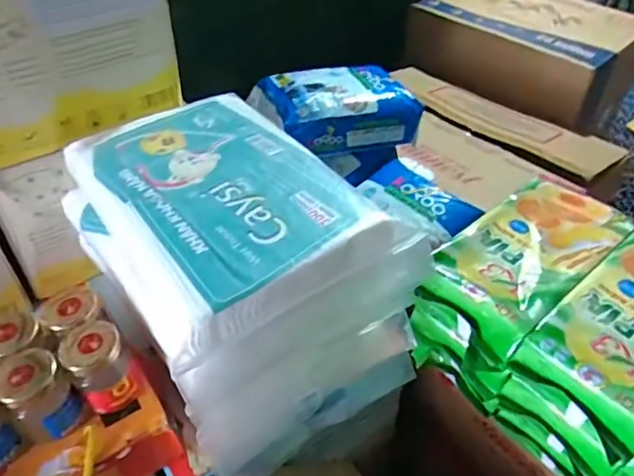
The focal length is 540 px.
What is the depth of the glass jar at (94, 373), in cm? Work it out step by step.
Opposite edges: (75, 327), (128, 404)
True size ≈ 8.2 cm
Size in the image = √((128 − 75)² + (404 − 327)²) = 93 px
Depth = focal length × true size / size in the image = 540 × 8.2 / 93 = 47.6 cm
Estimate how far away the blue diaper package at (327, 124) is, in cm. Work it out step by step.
Opposite edges: (268, 76), (384, 164)
True size ≈ 22.8 cm
Size in the image = √((384 − 268)² + (164 − 76)²) = 146 px
Depth = focal length × true size / size in the image = 540 × 22.8 / 146 = 84.3 cm
